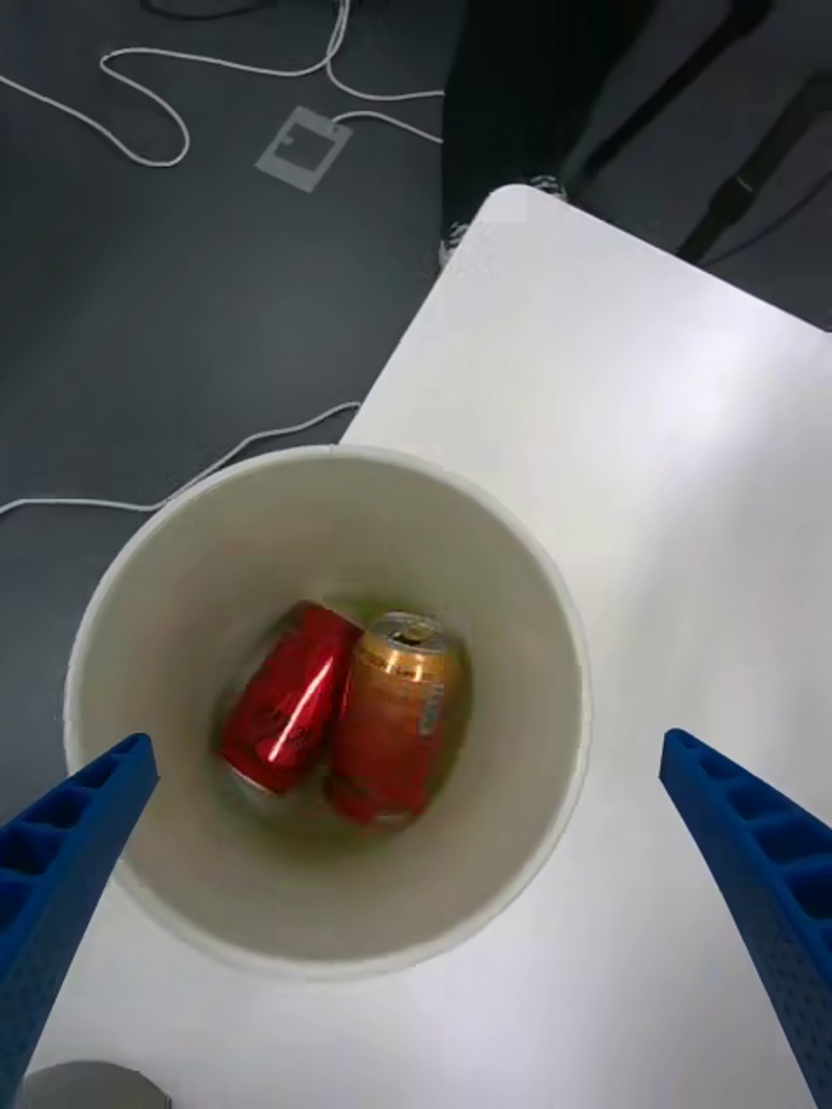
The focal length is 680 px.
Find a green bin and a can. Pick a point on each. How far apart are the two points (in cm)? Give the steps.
Green bin: pixel (330, 709), depth ≈ 42.2 cm
Can: pixel (394, 714), depth ≈ 38.9 cm
Offset in the image plane ≈ 4.1 cm
Depth offset = 42.2 - 38.9 = 3.3 cm
Total distance = √(offset in the image plane² + depth offset²) = √(4.1² + 3.3²) = 5.3 cm
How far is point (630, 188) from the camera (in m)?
1.667
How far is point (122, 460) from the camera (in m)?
1.333
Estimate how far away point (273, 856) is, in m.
0.360
